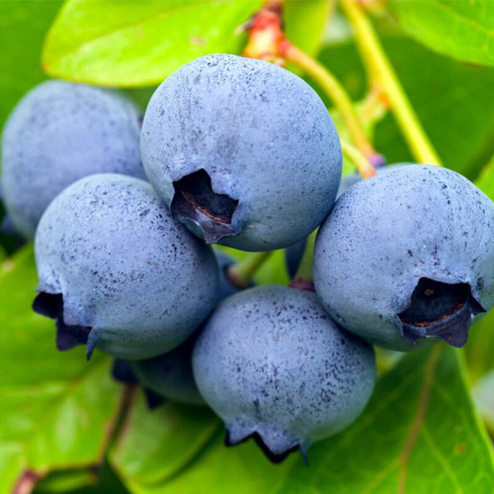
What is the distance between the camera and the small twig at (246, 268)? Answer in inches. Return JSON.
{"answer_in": 3.7}
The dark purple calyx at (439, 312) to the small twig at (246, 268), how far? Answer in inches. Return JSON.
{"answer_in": 0.8}
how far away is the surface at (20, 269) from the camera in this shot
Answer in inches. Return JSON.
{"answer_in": 4.1}
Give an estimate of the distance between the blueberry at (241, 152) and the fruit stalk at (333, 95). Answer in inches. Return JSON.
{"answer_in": 0.9}
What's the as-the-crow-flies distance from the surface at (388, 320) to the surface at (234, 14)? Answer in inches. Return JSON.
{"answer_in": 1.4}
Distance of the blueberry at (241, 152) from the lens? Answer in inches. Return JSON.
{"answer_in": 3.0}
